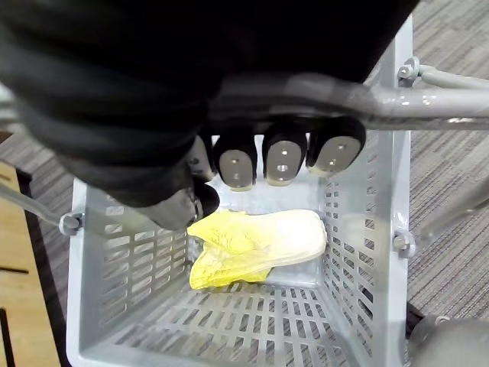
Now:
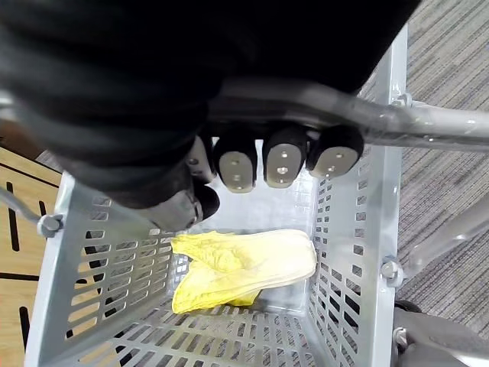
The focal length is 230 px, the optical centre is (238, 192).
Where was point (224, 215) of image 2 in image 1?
hidden
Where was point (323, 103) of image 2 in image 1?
on the gripper
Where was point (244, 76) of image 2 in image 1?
on the gripper
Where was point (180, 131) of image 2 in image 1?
on the gripper
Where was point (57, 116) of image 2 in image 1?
on the gripper
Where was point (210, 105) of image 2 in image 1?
on the gripper
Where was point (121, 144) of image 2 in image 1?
on the gripper
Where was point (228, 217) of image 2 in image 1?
hidden
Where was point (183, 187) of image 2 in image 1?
on the gripper
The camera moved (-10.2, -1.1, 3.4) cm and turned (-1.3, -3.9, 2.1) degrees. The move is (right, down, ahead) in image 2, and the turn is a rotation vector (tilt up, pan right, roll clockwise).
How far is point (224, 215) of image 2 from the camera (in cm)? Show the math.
In image 1: hidden, so can't triangulate
Depth by eye ≈ 37.5 cm
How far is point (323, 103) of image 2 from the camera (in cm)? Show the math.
In image 1: it moves with the camera, so can't triangulate
Depth by eye ≈ 7.1 cm
